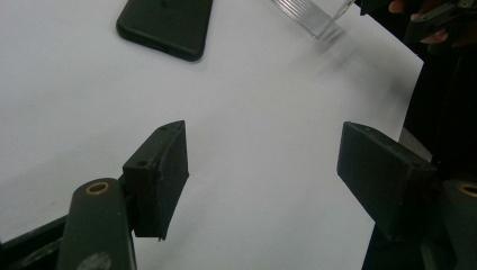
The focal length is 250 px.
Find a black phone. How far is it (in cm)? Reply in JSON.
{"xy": [164, 25], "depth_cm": 22.6}
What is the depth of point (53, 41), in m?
0.18
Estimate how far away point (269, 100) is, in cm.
24.6
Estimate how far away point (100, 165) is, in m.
0.15
